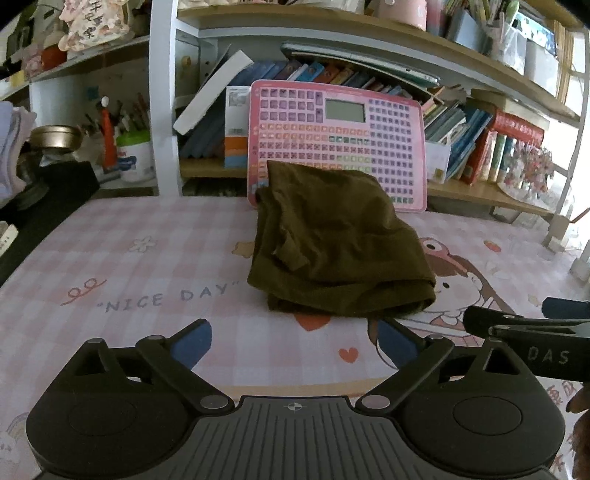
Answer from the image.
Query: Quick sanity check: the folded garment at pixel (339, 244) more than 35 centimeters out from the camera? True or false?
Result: False
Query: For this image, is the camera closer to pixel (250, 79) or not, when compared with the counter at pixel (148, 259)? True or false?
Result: False
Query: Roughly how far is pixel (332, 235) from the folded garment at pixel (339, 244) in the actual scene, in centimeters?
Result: 1.9 centimeters
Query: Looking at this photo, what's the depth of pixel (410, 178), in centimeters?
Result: 43.6 centimeters
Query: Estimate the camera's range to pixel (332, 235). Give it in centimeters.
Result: 27.5 centimeters
